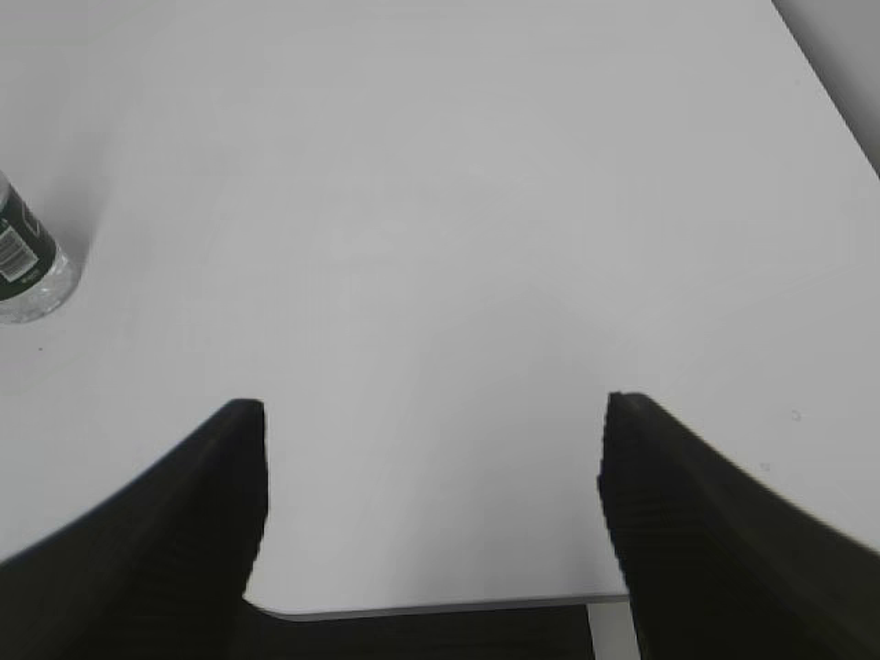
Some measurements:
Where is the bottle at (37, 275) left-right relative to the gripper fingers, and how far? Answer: 232mm left.
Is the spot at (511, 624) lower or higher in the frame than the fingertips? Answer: In the frame, the spot at (511, 624) appears lower than the fingertips.
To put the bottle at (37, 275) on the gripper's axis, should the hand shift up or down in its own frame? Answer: Move down.
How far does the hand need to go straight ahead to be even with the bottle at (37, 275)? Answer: About 282mm along the axis.
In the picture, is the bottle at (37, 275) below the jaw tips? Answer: No.
